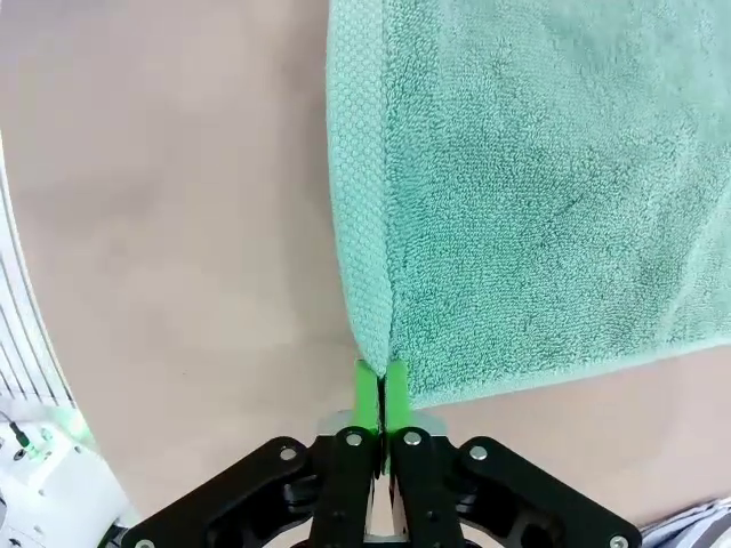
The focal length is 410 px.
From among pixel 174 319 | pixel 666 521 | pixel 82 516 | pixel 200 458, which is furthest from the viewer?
pixel 82 516

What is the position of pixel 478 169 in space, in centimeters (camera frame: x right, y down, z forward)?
(4.0, -4.0, 14.0)

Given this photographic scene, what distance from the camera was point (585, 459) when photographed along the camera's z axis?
0.720 ft

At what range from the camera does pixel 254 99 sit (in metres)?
0.137

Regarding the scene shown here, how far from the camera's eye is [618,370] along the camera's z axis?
0.626 feet

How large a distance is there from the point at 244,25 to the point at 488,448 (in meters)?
0.158

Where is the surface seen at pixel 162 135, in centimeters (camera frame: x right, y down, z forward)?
(-8.0, -5.7, 14.1)

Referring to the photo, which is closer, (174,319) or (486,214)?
(486,214)

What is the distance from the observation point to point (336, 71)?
0.382 ft

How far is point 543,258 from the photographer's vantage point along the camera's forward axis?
0.519ft

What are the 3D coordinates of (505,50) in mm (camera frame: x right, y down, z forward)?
(51, -86, 131)

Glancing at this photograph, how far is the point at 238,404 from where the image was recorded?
194mm

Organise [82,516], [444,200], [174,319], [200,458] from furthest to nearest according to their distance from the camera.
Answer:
[82,516] > [200,458] > [174,319] > [444,200]

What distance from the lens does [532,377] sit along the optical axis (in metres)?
0.171

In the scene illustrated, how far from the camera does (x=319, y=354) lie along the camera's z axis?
0.182m

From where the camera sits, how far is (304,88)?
0.136 metres

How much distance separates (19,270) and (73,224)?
10.31 inches

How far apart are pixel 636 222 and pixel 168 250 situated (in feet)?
0.669

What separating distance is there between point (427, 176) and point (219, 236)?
0.277 ft

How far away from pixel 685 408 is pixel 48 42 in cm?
41.0

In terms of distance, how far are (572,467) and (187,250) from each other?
25.1 cm

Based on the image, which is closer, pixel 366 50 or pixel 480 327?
pixel 366 50

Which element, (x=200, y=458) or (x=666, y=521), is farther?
(x=666, y=521)
